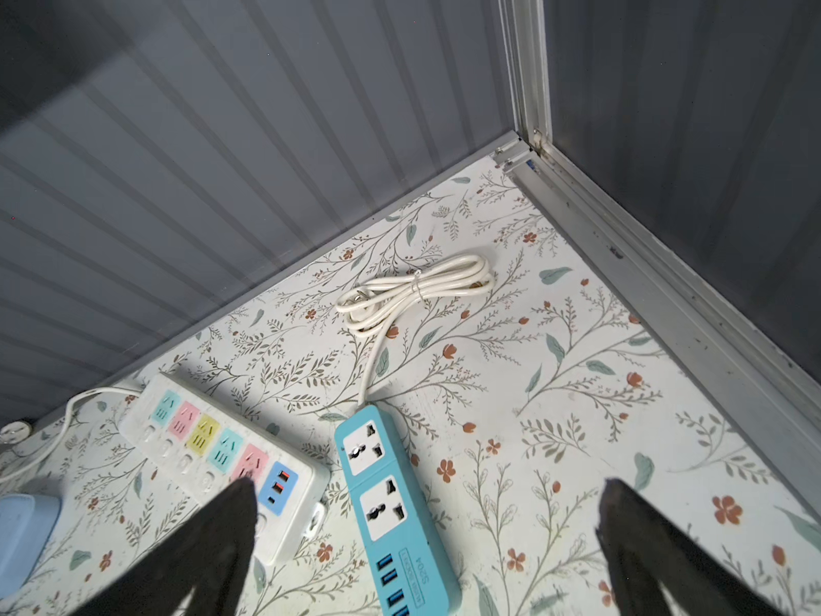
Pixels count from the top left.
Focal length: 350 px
Held up as a printed transparency and seen from its reverse side, which side of the long white power strip @ 221,453 would the teal power strip @ 388,501 be on, left or right? -> left
Is a leftward sweep from the image centre the one that risks meeting the long white power strip @ 221,453? -> yes
